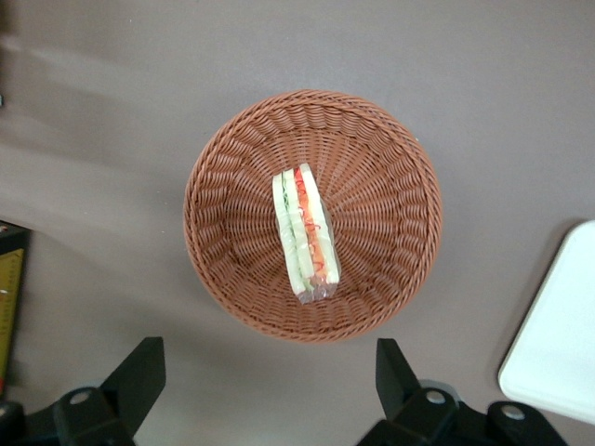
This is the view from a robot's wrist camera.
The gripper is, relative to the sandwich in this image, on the left.
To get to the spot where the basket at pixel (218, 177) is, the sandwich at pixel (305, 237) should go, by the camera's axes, 0.101 m to the left, 0.069 m up and 0.059 m forward.
